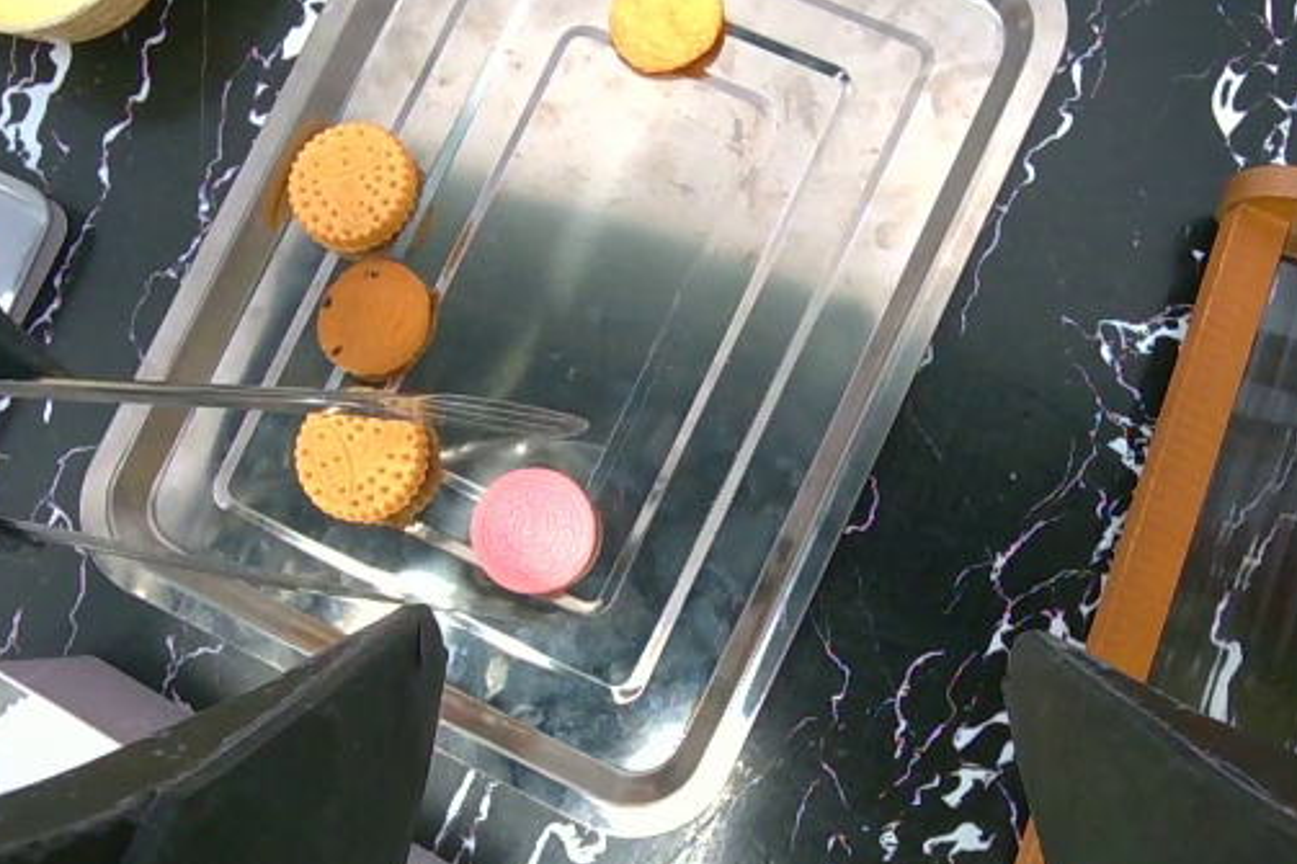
[request] Quick check: width of the plain orange cookie at (380, 305) in cm? Roughly is fine.
[reply] 4
[request] Check whether the width of the pink cookie at (535, 530) is under 10 centimeters.
[reply] yes
[request] Quick one: is the dotted orange cookie at (349, 186) under 8 centimeters wide?
[reply] yes
[request] Could you work out the distance between the plain orange cookie at (380, 305) and the steel tray at (705, 264) in cm? Roughly is fine.
[reply] 12
[request] How far into the scene is the pink cookie at (535, 530), counting from the camera in cm? Roughly is fine.
[reply] 36
[request] Not the pixel distance, the real one: how far is the pink cookie at (535, 530) from the dotted orange cookie at (349, 186) in cm? Roughly is fine.
[reply] 14
